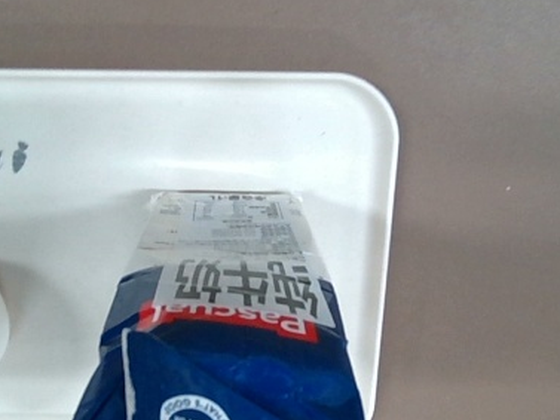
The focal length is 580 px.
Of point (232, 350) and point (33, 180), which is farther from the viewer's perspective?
point (33, 180)

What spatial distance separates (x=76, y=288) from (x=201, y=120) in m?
0.118

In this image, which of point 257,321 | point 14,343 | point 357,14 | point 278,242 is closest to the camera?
point 257,321

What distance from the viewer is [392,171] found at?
30.2cm

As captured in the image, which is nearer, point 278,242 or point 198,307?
point 198,307

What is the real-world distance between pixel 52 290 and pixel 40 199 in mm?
52

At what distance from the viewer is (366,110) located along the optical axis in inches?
11.57

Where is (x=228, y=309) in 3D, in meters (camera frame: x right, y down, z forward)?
(-0.014, 0.027, 0.152)

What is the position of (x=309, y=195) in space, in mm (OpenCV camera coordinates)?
(15, -8, 305)

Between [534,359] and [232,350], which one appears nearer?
[232,350]

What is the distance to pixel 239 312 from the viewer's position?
151mm

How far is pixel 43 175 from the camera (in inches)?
11.77

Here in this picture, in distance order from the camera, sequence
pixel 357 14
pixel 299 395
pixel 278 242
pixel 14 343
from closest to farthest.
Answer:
1. pixel 299 395
2. pixel 278 242
3. pixel 357 14
4. pixel 14 343

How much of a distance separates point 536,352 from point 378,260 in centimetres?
11.7

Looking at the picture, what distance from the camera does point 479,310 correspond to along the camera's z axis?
0.332 m

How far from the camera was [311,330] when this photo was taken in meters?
0.147

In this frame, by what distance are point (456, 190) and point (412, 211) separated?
2.6cm

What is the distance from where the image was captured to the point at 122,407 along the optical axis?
0.114 metres

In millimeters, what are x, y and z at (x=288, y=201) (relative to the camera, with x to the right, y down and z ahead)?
(4, -4, 289)

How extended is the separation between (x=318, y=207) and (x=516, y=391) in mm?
171

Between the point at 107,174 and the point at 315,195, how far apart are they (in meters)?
0.110

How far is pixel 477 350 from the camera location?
0.340 m

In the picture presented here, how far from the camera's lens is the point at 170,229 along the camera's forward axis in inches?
9.21
